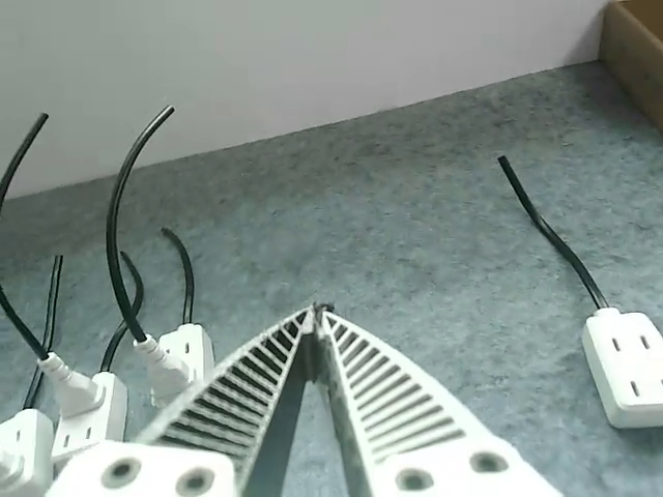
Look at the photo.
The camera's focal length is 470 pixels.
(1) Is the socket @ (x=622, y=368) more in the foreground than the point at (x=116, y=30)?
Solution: yes
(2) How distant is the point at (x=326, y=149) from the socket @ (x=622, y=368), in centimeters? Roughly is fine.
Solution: about 29 cm
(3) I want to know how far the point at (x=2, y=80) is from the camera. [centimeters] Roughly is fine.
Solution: about 41 cm
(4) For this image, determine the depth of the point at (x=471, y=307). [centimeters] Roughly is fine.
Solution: about 27 cm
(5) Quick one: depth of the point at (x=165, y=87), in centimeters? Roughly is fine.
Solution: about 43 cm
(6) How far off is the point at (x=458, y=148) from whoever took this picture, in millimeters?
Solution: about 380 mm
